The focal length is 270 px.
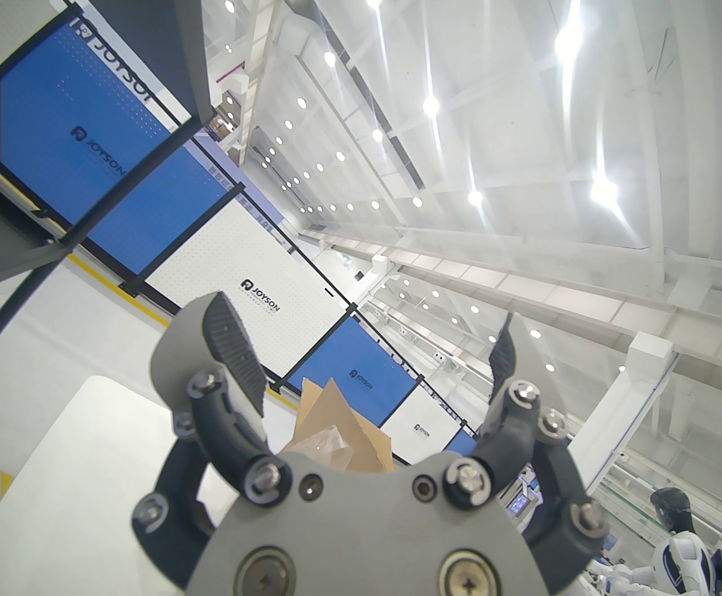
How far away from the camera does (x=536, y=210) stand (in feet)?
24.389

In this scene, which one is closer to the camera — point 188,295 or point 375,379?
point 188,295

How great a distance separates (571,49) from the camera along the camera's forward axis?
14.353 ft

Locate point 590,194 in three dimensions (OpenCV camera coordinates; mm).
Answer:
(5225, -2444, 6097)

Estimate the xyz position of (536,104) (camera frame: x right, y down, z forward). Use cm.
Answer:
(359.2, -417.3, 553.6)

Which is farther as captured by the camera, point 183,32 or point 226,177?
point 226,177

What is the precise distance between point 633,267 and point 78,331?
9.865 metres

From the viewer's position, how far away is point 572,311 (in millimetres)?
7385

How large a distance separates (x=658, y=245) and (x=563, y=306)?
103.10 inches

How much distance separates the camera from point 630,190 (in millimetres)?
5424

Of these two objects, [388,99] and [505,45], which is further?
[388,99]

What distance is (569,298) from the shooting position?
7679 millimetres

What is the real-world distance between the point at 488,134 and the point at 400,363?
668.5 centimetres

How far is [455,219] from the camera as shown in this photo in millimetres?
9787

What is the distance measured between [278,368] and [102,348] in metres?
1.480

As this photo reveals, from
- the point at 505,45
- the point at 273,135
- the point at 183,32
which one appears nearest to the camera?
the point at 183,32

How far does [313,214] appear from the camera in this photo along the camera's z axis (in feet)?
43.726

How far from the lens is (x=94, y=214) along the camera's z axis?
439mm

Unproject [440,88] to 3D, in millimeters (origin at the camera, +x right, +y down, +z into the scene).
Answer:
(1828, -5407, 6763)

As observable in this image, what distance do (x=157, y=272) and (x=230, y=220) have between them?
0.693 metres

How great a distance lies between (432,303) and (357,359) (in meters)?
9.034

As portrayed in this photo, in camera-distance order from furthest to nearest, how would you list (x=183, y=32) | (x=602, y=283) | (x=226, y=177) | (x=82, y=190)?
1. (x=602, y=283)
2. (x=226, y=177)
3. (x=82, y=190)
4. (x=183, y=32)

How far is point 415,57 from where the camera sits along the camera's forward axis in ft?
21.495
